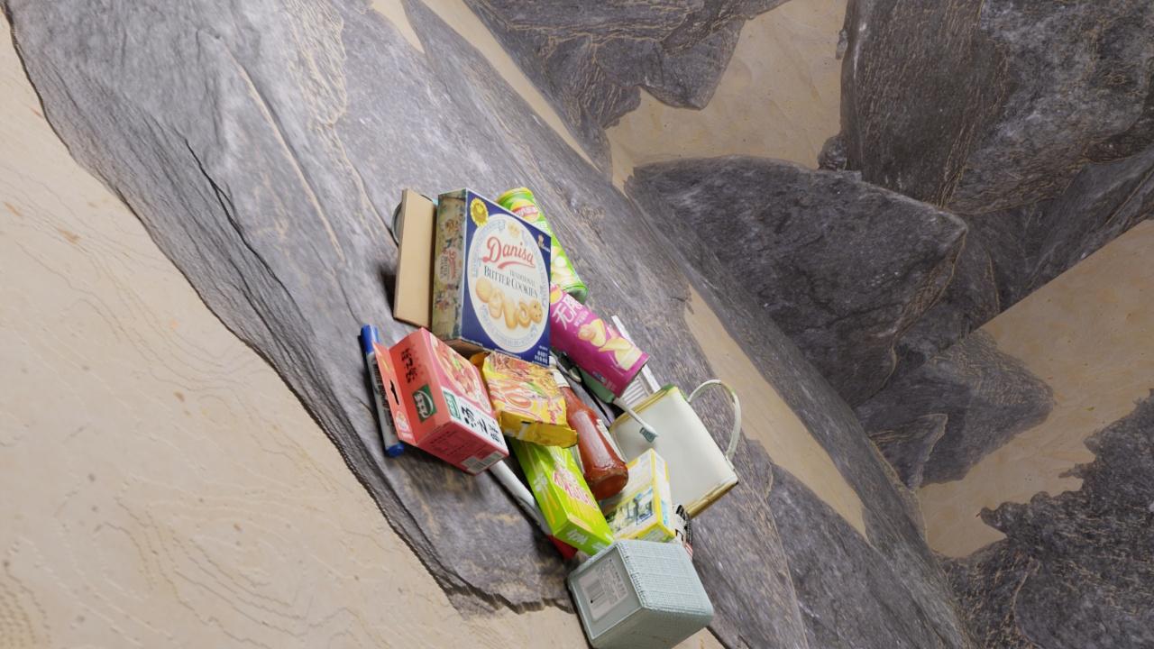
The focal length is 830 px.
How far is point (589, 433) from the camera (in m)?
0.973
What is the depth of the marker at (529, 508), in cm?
83.5
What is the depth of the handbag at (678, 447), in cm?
110.7
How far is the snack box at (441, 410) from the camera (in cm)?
78.0
